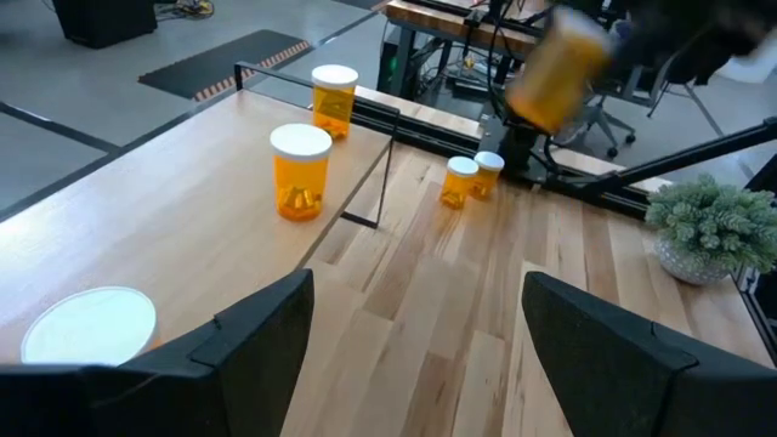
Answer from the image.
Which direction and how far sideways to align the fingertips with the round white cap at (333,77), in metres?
left by 0.067 m
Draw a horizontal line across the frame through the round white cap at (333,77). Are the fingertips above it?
no
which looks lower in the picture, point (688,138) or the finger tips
the finger tips
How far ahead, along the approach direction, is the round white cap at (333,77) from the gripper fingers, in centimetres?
30.3 cm
